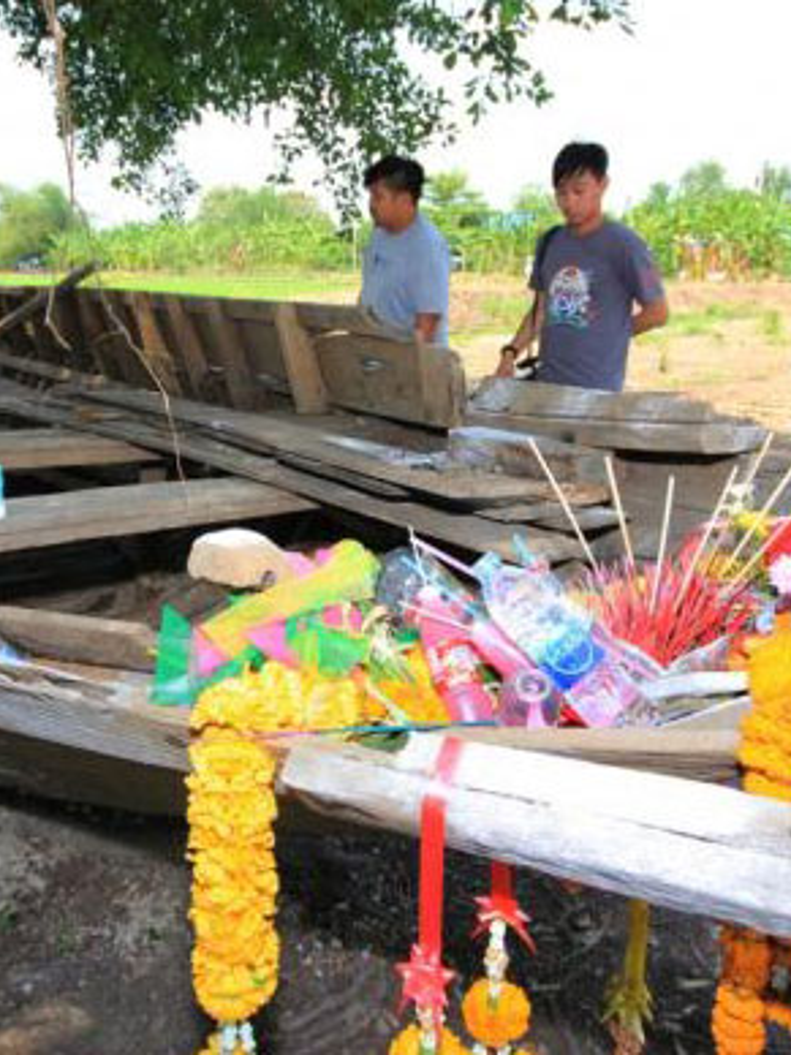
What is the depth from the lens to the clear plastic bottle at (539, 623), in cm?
172.8
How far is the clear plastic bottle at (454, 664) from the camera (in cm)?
178.7
